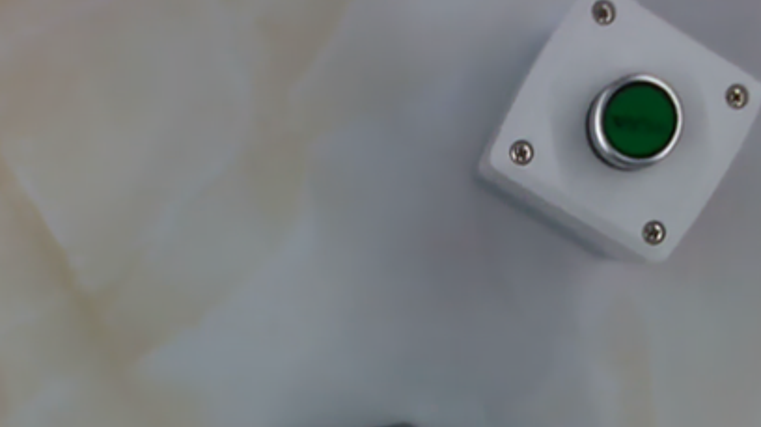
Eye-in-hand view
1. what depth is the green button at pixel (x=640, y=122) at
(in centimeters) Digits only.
27.2
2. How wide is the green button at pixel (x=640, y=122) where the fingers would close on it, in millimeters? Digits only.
24
